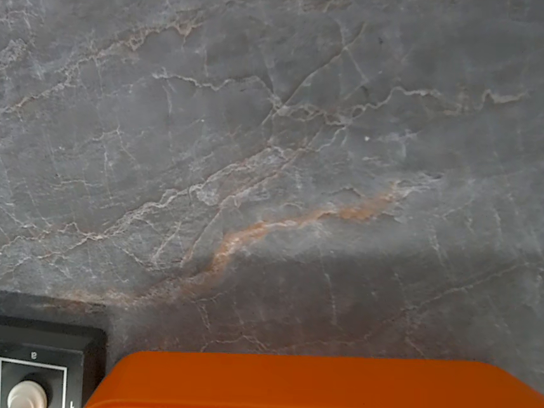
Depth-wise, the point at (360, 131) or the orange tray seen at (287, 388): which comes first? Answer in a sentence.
I'd say the orange tray seen at (287, 388).
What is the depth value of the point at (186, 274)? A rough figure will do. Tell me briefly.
About 19 cm from the camera.
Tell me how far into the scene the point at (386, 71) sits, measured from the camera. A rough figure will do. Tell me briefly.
Approximately 20 cm.
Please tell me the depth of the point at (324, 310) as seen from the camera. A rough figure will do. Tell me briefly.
20 cm from the camera.
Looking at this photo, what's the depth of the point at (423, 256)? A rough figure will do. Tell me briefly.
About 20 cm from the camera.
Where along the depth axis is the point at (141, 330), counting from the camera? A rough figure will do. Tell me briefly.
Looks like 19 cm.
